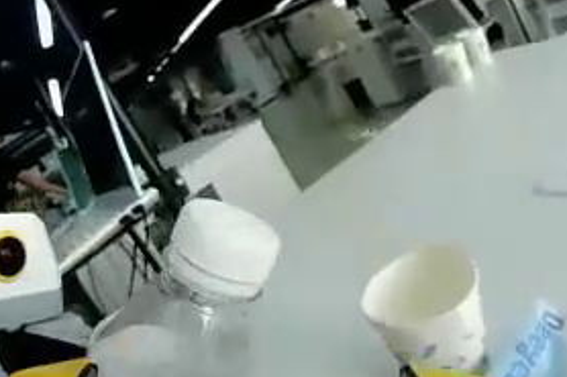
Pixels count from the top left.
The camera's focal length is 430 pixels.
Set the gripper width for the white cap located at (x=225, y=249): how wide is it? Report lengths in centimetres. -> 2.9 centimetres
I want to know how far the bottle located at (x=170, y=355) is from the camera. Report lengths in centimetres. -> 11.9 centimetres
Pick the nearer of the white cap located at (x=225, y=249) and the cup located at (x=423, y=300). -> the white cap
